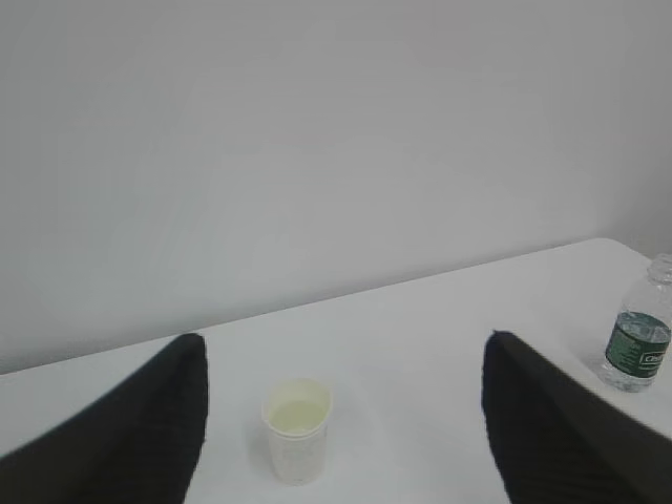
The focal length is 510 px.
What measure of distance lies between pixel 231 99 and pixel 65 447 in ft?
1.92

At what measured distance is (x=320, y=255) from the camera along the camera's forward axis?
778 mm

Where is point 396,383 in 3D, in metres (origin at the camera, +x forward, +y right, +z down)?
(0.633, 0.074, 0.182)

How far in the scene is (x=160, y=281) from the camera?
713 millimetres

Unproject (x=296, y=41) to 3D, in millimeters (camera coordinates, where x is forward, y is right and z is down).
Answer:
(610, -47, -228)

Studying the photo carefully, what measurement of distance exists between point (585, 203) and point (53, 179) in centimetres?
82.1

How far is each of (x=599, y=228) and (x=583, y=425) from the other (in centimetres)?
98.2

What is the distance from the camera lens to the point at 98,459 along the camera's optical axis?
0.07m

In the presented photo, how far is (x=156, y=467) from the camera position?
8.5cm

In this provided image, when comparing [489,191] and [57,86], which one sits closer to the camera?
[57,86]

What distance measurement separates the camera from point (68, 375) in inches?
25.64

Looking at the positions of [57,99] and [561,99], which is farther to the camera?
[561,99]

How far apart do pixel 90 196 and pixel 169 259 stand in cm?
13.1

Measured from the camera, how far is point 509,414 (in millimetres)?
99

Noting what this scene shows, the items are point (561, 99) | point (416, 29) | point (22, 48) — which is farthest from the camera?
point (561, 99)

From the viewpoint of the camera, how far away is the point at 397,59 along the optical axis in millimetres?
663

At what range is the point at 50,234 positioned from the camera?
2.067 feet

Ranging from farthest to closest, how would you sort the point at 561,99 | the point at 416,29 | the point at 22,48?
the point at 561,99, the point at 416,29, the point at 22,48

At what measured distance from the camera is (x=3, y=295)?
2.125ft

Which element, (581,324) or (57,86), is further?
(581,324)

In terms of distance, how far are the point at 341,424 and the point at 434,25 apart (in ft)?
1.63

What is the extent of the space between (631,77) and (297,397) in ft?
2.29

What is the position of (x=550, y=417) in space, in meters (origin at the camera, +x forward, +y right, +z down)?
(0.085, 0.035, 0.030)
